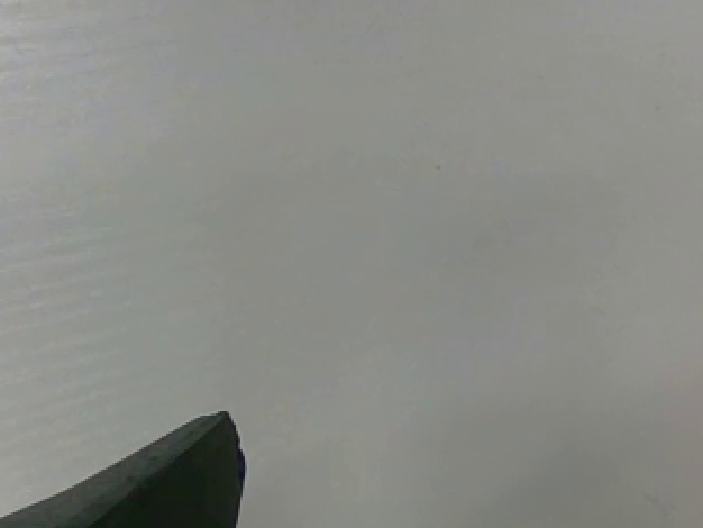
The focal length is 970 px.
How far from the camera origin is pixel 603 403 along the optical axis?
0.746 feet

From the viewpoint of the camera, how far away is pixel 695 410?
233 millimetres

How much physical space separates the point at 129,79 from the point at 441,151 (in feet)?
0.217

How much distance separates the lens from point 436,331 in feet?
0.715

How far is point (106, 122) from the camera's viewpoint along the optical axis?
0.204 metres

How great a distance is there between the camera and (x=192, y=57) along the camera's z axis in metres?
0.208

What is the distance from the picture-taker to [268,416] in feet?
0.683

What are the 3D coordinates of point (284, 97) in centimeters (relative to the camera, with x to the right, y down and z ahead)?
(-1.3, -3.5, 21.3)

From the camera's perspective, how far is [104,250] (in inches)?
7.97

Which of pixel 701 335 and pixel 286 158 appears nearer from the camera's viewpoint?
pixel 286 158

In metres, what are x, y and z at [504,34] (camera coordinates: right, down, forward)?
(0.036, -0.053, 0.226)

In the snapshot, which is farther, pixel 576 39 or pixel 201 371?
pixel 576 39

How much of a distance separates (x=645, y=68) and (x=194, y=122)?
0.109m

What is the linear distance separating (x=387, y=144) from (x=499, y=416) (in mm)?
67

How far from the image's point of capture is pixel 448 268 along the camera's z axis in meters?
0.220

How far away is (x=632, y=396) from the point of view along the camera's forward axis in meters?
0.229

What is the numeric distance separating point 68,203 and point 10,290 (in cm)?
2.0

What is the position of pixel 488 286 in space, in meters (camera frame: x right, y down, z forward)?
(0.032, 0.005, 0.221)

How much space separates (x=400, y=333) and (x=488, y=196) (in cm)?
3.8

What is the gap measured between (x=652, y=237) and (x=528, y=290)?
0.119ft

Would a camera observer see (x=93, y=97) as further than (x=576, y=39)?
No
